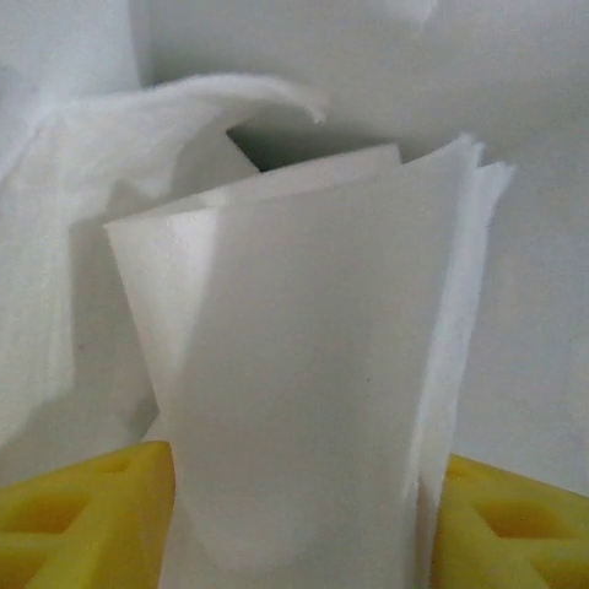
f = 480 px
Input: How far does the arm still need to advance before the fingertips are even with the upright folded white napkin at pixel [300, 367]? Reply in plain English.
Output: In the pointing direction, the distance still to close between the jaws and the upright folded white napkin at pixel [300, 367] is 0.009 m.
